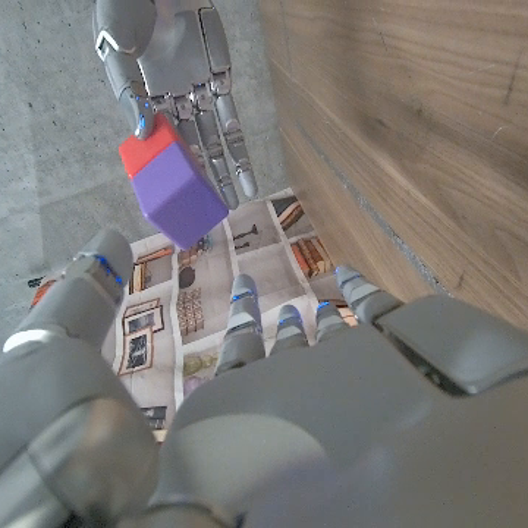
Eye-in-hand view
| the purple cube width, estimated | 55 mm. |
